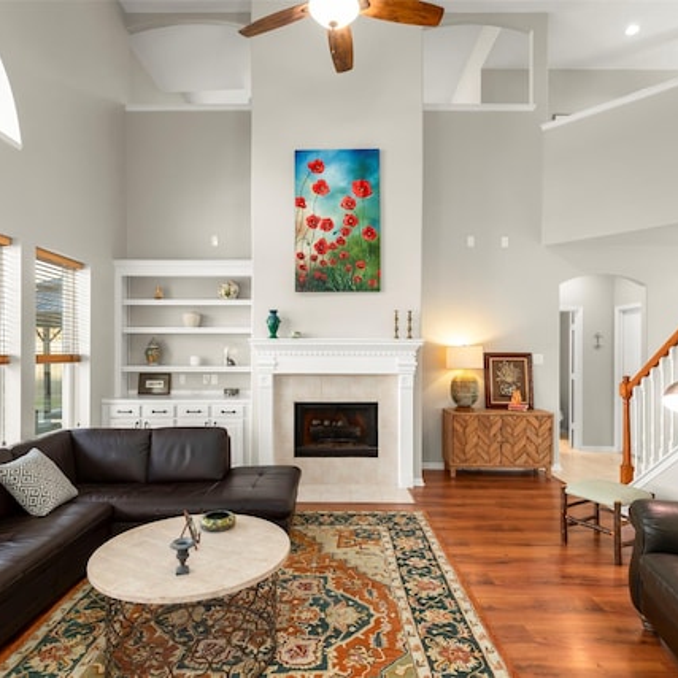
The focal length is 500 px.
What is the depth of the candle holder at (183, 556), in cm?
220.5
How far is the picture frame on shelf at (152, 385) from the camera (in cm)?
550.4
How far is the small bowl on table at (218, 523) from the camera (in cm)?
265.6
